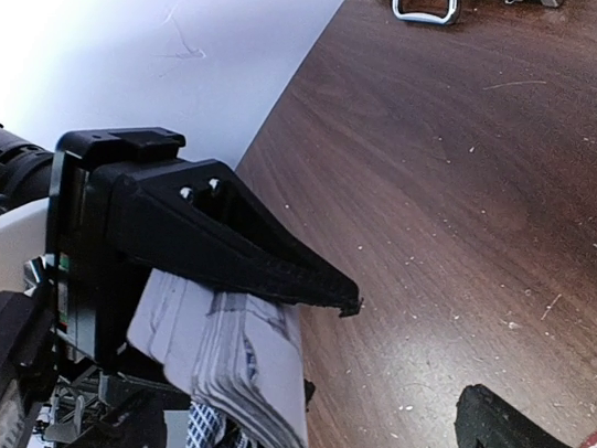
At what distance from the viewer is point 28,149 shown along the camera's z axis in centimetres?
13.6

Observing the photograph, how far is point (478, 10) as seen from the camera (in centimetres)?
28.1

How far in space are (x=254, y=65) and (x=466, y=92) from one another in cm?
38.9

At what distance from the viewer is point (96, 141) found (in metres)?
0.100

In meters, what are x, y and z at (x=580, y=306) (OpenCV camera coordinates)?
(0.155, 0.047, 0.163)

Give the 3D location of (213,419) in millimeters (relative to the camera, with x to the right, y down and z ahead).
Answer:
(-22, 50, 86)

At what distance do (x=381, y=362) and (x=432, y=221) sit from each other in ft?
0.369

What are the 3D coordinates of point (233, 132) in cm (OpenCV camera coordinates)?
(-11.2, -15.5, 62.2)

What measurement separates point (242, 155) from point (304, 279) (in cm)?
56.7

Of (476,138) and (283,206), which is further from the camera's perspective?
(283,206)

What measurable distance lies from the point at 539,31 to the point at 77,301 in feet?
1.104

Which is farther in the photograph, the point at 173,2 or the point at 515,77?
the point at 173,2

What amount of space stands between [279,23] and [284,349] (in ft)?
1.850

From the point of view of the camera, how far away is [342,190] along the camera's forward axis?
0.366 meters

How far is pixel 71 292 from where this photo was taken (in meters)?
0.106

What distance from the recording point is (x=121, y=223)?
9.6 centimetres

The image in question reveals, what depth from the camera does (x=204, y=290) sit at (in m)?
0.102

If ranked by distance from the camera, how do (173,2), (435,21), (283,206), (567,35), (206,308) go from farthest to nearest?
1. (173,2)
2. (283,206)
3. (435,21)
4. (567,35)
5. (206,308)

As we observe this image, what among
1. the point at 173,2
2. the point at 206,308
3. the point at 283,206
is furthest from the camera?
the point at 173,2

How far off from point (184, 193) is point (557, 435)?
217 millimetres

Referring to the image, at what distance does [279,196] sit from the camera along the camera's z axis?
0.461 m

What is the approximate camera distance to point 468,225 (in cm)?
24.1

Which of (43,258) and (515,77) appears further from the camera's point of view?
(515,77)
